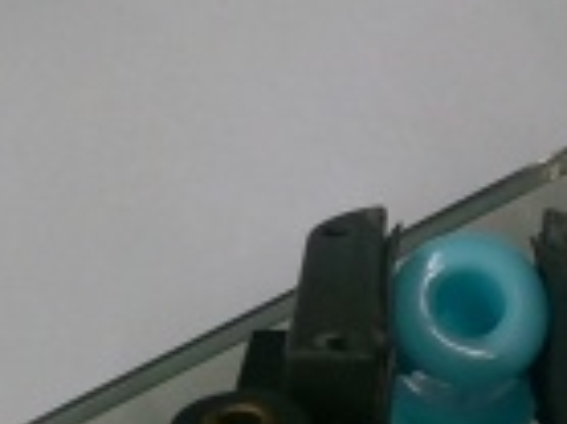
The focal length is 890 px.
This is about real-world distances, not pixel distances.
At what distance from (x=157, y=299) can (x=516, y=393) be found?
0.151m

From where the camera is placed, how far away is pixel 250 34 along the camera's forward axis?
264mm

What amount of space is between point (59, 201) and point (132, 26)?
6.2cm

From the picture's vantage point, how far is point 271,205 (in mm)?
234

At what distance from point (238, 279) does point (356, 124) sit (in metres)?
0.053

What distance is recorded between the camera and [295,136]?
0.243 meters

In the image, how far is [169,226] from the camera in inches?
9.43

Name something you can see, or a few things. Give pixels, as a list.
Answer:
- blue cone (471, 348)

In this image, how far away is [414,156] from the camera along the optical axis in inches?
9.04

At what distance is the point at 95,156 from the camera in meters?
0.257

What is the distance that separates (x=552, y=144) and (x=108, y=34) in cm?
14.0

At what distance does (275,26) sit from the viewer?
0.263 metres

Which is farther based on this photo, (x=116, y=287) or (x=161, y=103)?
(x=161, y=103)

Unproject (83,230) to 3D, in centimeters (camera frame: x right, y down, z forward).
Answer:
(-5.3, 0.5, 24.6)

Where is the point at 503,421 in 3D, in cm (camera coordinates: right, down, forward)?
(2.3, 2.2, 9.1)

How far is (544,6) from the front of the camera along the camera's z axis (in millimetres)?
241

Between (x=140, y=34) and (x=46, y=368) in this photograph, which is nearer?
(x=46, y=368)
